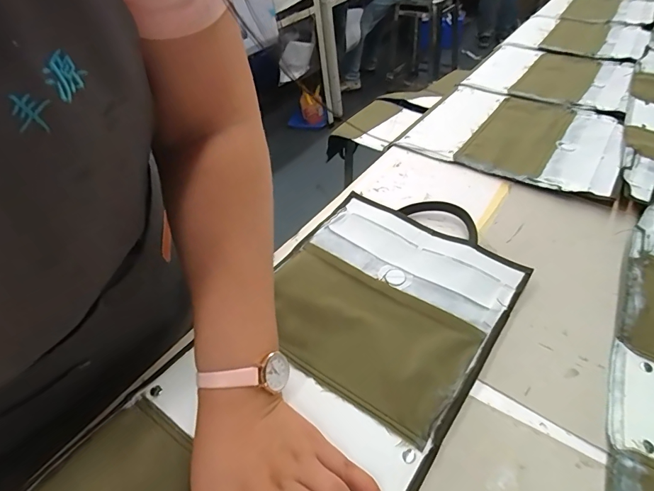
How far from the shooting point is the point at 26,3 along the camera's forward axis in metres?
0.166

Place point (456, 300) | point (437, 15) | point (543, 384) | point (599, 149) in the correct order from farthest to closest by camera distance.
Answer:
point (437, 15), point (599, 149), point (456, 300), point (543, 384)

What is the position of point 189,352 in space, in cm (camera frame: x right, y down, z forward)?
(-12.1, 9.6, 37.5)

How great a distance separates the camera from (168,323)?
0.432m

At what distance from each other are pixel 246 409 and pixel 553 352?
10.62 inches

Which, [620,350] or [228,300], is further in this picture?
[620,350]

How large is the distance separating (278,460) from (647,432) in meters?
0.279

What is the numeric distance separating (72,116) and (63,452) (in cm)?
26.0

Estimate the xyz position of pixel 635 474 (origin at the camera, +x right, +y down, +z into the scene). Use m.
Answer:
(0.221, 0.164, 0.268)

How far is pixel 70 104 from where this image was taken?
0.634 feet

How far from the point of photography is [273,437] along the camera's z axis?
288 mm

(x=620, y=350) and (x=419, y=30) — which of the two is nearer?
(x=620, y=350)

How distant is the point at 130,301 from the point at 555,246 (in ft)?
1.443

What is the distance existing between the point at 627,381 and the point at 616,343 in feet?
0.116

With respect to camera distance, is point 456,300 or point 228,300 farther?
point 456,300

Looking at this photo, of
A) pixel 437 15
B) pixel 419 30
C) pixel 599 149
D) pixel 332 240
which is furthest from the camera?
pixel 419 30

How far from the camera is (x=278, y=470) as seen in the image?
0.275 metres

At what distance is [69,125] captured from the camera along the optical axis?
0.647 ft

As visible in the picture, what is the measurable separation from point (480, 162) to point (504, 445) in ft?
1.261

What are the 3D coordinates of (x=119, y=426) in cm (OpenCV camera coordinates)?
(-16.0, 14.1, 33.3)

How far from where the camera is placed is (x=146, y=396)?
1.149 ft

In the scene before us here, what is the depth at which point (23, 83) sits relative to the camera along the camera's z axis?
0.581ft

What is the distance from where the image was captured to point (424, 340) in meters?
0.367
